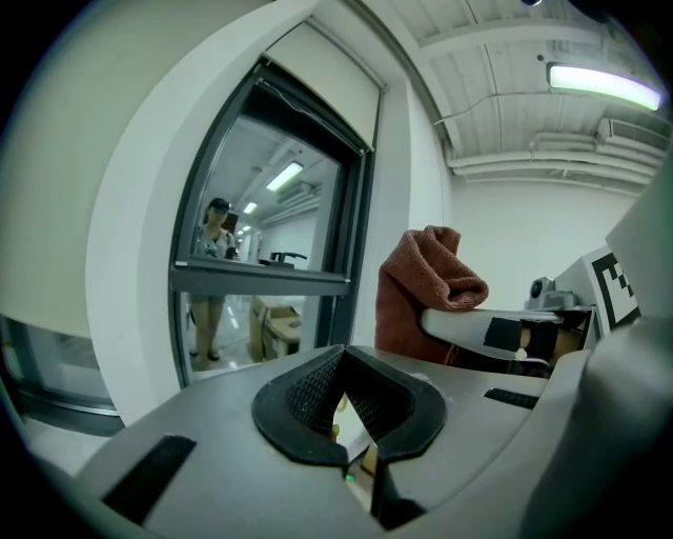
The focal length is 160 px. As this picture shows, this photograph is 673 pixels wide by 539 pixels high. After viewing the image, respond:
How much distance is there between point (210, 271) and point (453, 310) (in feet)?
1.83

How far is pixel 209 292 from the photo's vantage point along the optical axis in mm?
405

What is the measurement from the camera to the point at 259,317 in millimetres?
1657

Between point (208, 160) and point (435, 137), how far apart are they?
6.129 feet

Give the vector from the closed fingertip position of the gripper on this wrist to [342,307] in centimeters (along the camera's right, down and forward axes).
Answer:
(0.4, 15.7, 73.5)

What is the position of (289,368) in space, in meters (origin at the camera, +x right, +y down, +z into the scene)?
(-0.026, 0.052, 0.073)

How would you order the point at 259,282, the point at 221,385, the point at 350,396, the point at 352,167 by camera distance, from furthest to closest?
the point at 352,167
the point at 259,282
the point at 350,396
the point at 221,385

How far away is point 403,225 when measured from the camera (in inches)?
26.73

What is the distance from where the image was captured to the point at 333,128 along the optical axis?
644 mm

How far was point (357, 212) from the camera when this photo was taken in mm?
812

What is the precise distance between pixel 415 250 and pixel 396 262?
0.058 feet

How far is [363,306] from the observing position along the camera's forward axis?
2.586ft

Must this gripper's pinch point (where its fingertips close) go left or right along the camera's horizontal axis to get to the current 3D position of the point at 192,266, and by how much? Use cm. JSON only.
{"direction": "left", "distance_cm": 42.6}

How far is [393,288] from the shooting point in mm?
126

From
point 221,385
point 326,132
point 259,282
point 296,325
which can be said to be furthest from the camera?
point 296,325

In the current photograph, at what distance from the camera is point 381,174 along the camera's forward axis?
78.6 centimetres

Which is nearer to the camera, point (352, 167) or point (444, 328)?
point (444, 328)

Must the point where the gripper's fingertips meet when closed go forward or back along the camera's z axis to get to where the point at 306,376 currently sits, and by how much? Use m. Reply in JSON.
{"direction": "back", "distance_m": 0.041}

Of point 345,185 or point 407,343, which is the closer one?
point 407,343

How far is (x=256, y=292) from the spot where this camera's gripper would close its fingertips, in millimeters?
503

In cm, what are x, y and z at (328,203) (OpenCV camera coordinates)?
(-7.4, -41.7, 97.1)

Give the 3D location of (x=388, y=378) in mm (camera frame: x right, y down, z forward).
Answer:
(23, 53, 66)

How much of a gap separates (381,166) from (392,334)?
0.94m

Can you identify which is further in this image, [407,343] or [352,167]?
[352,167]

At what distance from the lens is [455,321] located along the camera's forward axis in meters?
0.09

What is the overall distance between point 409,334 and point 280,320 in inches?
66.01

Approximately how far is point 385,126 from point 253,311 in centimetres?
222.6
